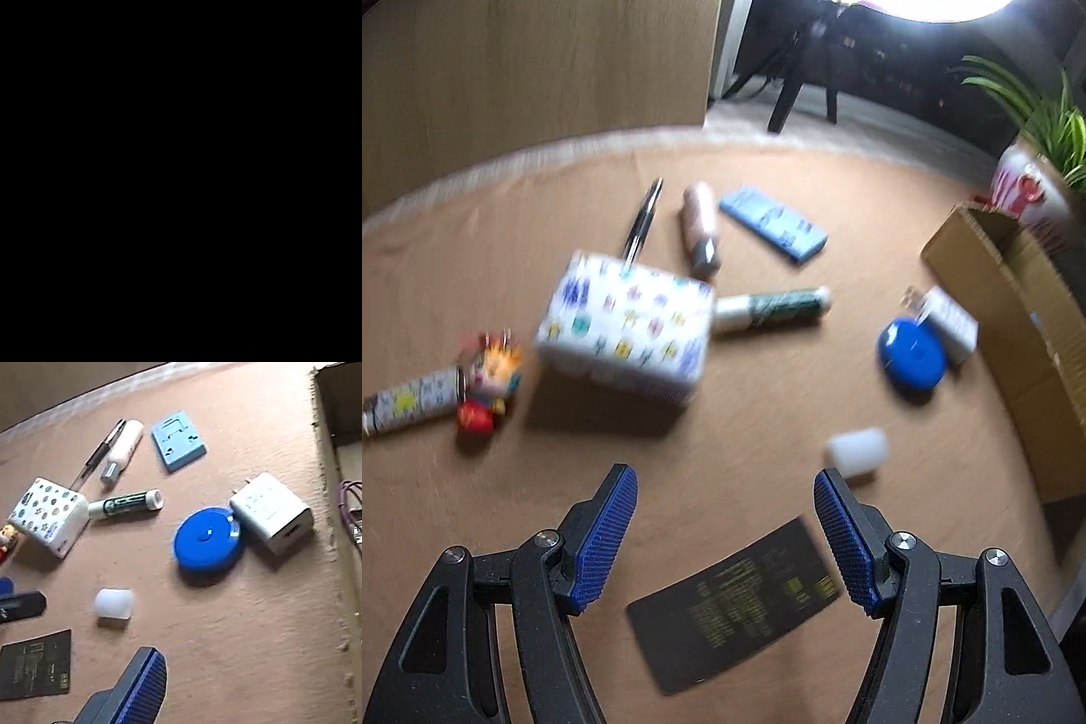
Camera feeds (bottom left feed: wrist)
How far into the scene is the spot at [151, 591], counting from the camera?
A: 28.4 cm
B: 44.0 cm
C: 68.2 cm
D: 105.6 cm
A

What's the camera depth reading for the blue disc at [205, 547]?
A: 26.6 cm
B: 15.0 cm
A

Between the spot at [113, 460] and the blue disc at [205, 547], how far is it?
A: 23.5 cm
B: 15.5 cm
B

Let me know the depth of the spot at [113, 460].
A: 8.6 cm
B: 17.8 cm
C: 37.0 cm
C

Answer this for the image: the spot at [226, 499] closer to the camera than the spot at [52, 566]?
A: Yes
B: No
A

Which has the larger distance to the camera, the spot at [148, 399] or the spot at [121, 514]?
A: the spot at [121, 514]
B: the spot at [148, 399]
B

